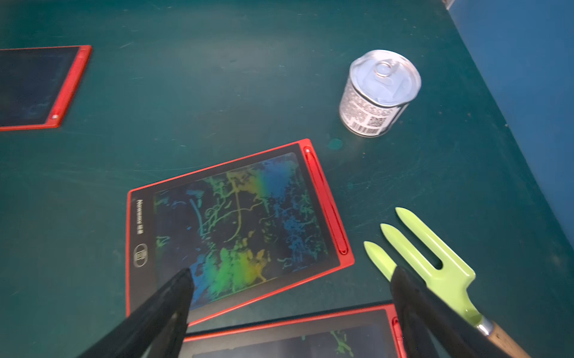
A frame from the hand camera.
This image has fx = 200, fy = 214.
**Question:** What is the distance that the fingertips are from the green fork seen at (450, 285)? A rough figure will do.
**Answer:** 21 cm.

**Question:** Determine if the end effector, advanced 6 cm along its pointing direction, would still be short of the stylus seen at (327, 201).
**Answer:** Yes.

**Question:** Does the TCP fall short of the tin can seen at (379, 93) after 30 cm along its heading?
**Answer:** No.

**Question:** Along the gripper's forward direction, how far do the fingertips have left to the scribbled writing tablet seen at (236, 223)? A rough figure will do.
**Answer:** 12 cm.

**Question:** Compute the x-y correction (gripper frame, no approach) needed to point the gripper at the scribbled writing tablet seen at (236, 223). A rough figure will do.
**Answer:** Left: 6 cm / down: 7 cm.

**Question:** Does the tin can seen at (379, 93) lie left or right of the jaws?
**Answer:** Right.

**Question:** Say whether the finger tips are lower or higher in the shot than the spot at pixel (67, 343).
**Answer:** Higher.

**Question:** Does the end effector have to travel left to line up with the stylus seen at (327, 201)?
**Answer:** No.

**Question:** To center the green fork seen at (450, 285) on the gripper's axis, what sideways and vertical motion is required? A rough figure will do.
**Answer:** Right: 16 cm / down: 10 cm.

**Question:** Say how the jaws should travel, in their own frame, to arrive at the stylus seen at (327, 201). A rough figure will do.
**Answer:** Right: 5 cm / down: 5 cm / forward: 14 cm.

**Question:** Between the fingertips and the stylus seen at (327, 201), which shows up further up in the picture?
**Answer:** The stylus seen at (327, 201).

